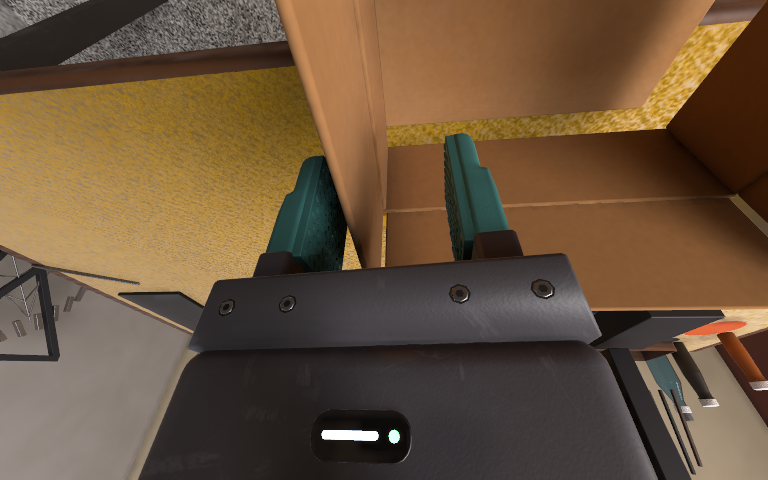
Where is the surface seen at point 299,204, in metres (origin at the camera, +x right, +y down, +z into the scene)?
(-0.031, -0.013, 0.100)

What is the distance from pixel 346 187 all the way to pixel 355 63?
0.189 feet

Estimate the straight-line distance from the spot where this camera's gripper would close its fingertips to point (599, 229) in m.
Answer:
0.148

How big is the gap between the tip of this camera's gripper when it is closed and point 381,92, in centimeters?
10.3

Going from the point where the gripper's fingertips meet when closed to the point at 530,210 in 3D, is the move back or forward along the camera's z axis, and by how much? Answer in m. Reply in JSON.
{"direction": "forward", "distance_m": 0.063}

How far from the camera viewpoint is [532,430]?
45 mm

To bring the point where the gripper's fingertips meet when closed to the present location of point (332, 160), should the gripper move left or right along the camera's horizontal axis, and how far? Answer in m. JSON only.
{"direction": "left", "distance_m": 0.017}

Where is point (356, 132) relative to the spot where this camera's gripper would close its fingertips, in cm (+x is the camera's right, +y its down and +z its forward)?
(-1.3, -1.2, -2.6)

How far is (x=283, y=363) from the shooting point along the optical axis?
0.198 ft

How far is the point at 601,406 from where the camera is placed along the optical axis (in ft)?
0.149

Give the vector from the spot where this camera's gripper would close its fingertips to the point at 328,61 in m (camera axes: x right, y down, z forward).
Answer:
(-0.017, -0.016, -0.061)

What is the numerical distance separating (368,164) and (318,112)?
0.071 metres

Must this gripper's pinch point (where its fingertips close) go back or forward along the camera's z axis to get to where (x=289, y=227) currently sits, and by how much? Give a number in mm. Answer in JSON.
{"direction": "back", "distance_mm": 34}

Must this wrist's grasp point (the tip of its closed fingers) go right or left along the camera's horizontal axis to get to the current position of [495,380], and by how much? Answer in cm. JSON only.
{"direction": "right", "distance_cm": 1.8}

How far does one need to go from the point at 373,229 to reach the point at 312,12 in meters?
0.095

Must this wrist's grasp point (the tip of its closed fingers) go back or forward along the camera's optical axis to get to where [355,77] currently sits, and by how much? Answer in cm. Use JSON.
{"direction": "back", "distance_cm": 2.4}

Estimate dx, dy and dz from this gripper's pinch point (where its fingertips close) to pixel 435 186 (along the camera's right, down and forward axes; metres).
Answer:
(0.038, -0.013, 0.083)

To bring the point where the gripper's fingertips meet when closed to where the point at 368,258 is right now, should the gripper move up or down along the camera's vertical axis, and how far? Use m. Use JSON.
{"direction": "down", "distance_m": 0.037}

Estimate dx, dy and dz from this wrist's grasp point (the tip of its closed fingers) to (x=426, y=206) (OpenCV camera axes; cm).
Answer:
(2.9, 0.4, 7.2)

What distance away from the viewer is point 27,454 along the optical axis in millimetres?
1357
